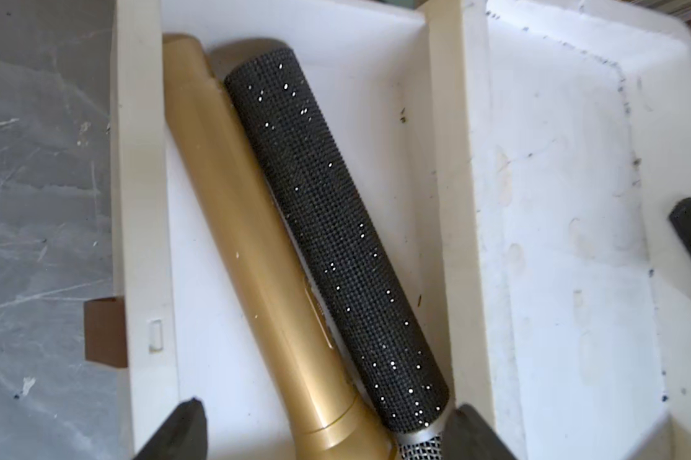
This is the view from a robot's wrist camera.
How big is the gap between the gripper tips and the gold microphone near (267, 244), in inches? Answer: The distance from the fingertips to the gold microphone near (267, 244) is 3.7 in.
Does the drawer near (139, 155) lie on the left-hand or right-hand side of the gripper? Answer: Aligning the TCP with the drawer near (139, 155) requires a shift to the left.
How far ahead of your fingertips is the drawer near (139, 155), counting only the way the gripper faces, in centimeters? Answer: Along the gripper's pointing direction, the drawer near (139, 155) lies ahead of the fingertips by 6.0 cm.
